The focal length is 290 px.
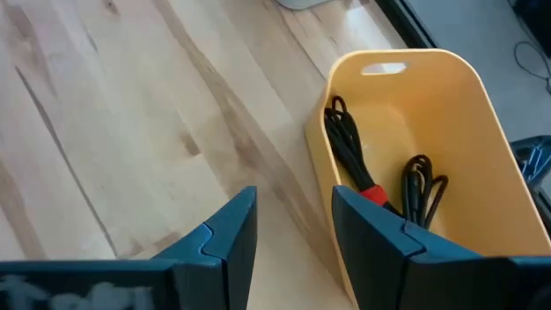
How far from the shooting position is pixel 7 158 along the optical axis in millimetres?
192

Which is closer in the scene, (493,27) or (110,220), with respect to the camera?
(110,220)

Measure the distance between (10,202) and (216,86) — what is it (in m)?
0.167

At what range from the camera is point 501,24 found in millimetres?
1866

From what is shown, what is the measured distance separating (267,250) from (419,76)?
0.644ft

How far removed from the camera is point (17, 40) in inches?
8.43

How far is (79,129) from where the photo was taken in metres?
0.210

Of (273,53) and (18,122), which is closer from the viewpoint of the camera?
(18,122)

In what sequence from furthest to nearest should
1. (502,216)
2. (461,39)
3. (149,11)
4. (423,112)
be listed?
(461,39)
(423,112)
(149,11)
(502,216)

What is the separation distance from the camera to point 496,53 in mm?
1771

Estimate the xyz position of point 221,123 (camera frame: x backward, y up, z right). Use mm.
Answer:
(-243, 27, -46)

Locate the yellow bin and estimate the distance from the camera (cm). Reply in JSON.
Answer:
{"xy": [451, 110], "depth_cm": 25.3}

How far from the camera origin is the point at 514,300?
0.039 meters

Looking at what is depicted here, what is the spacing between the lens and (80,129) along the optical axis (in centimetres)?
21.0

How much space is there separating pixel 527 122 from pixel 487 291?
7.233ft

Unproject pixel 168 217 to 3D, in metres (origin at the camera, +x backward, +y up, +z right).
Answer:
(-0.210, -0.046, -0.079)

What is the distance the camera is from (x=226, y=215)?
0.080 meters

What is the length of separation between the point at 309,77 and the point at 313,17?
76 mm
